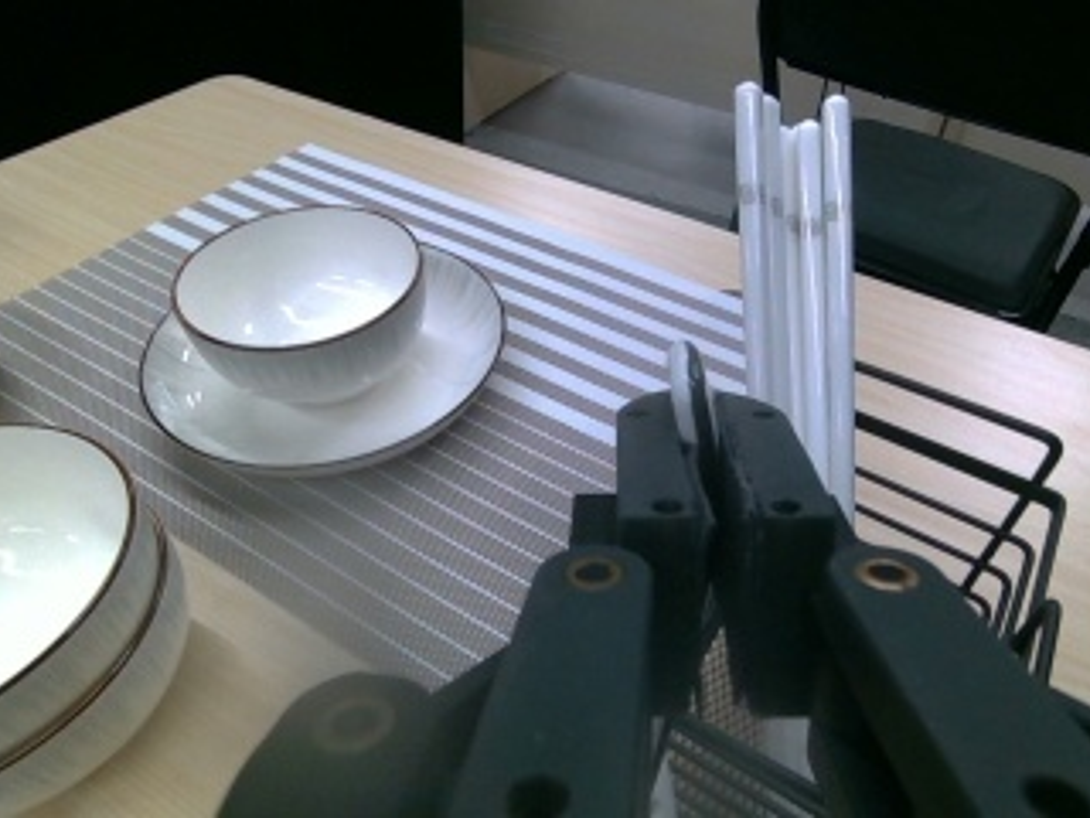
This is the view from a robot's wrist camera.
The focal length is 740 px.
The physical width of the bowl near (301, 284) comes out to 11.0 cm.
The estimated depth of the saucer near (260, 434) from the camera is 37.1 cm.
